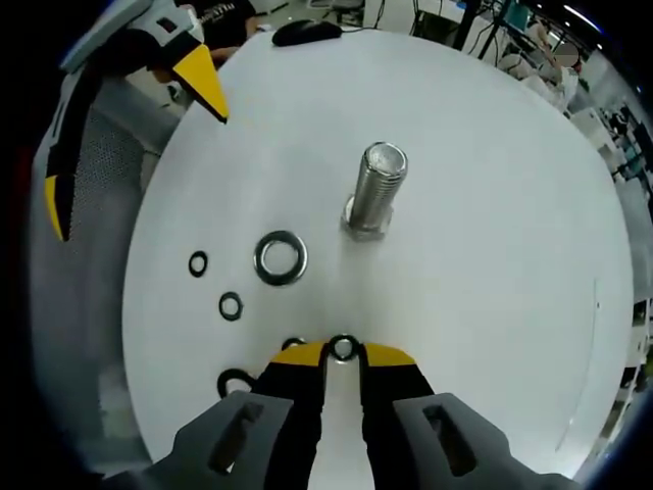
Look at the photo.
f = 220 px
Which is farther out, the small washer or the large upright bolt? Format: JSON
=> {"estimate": "small washer"}
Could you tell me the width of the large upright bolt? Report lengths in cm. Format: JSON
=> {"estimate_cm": 1.8}
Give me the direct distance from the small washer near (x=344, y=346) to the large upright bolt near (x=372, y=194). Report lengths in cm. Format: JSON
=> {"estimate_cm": 8.8}
